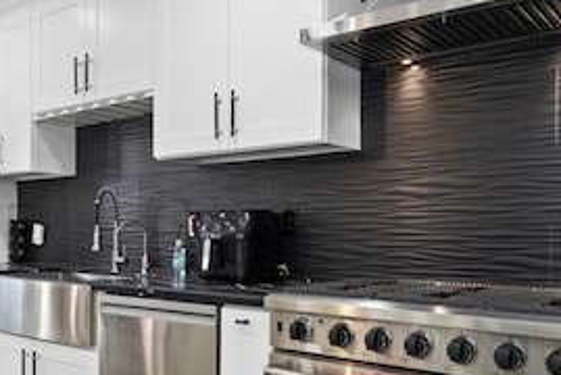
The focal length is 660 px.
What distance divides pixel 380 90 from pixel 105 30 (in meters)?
1.41

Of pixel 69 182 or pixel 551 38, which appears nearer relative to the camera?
pixel 551 38

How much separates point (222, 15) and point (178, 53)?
27 cm

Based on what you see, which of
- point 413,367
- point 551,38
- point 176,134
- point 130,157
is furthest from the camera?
point 130,157

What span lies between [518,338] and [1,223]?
3.43 meters

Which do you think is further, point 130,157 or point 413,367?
point 130,157

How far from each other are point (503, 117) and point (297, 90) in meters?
0.74

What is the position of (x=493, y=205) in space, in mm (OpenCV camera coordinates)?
(751, 74, 2539)

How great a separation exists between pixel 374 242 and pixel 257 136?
65 centimetres

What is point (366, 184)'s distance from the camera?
2.81 meters

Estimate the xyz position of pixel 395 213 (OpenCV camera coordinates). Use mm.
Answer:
(441, 112, 2738)

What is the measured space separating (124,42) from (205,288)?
1365 millimetres

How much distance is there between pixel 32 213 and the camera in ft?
13.4

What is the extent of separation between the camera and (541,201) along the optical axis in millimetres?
2450

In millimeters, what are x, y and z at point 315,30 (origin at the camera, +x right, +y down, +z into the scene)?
(107, -537, 2370)

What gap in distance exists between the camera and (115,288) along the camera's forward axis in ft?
8.68

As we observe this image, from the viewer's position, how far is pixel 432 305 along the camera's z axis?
6.39 feet

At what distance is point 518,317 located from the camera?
1799mm

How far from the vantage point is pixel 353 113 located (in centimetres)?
277

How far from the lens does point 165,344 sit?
2.50 metres

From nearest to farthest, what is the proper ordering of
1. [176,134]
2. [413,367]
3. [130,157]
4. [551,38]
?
[413,367]
[551,38]
[176,134]
[130,157]

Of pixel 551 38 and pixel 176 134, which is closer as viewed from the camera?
pixel 551 38

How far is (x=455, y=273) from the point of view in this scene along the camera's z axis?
8.45ft
